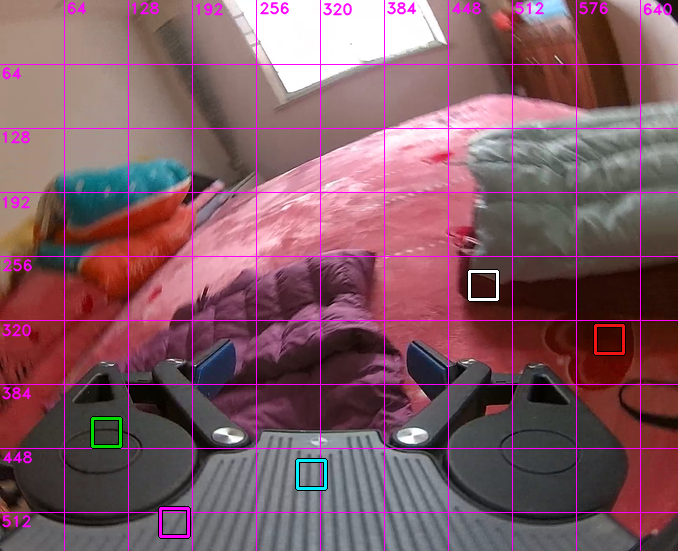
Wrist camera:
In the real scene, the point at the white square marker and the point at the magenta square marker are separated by 278 millimetres, point to point.
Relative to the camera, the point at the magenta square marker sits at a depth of 34 millimetres.
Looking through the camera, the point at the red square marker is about 178 millimetres away.
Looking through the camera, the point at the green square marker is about 49 millimetres away.
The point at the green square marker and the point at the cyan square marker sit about 46 millimetres from each other.
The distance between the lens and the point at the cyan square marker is 50 millimetres.
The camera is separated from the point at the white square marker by 264 millimetres.
